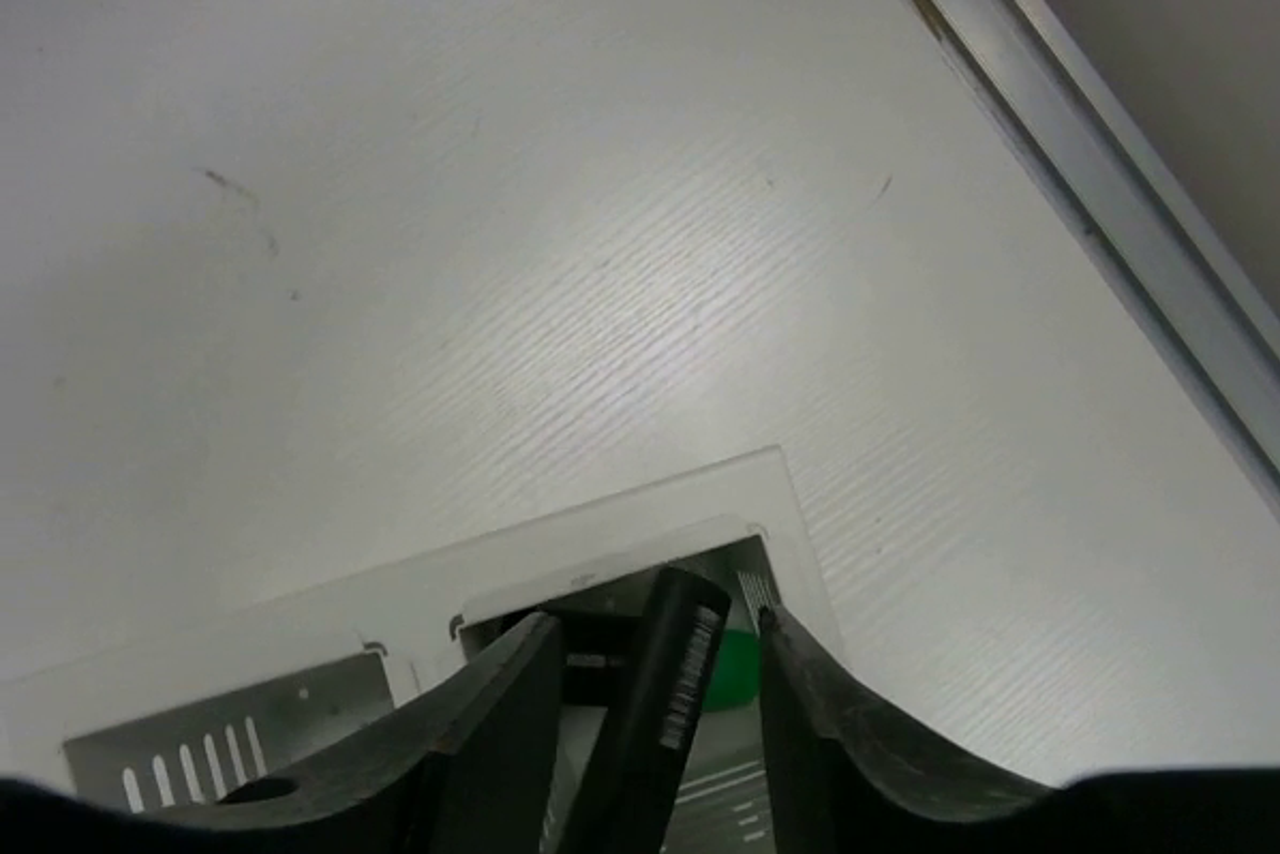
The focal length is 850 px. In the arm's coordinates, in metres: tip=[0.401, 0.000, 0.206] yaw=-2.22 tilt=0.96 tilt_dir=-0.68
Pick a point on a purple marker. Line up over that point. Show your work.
Purple marker: at (643, 750)
Spot straight below the gripper: (661, 622)
Error right in the image ≈ -0.004 m
Error up in the image ≈ -0.026 m
Image right, in the arm's axes = (cos(yaw), sin(yaw)) = (cos(-2.22), sin(-2.22)) = (-0.605, -0.797)
Image up, in the arm's axes = (-sin(yaw), cos(yaw)) = (0.797, -0.605)
Move = error right × image right + error up × image up = -0.004 × (-0.605, -0.797) + (-0.026) × (0.797, -0.605) = (-0.018, 0.019) m
New position = tip + move = (0.401, 0.000) + (-0.018, 0.019) = (0.383, 0.019) m
Length of the move = √((-0.018)² + 0.019²) = 0.026 m
Already lined up (within 0.02 m)? 0.026 ≥ 0.02, so no
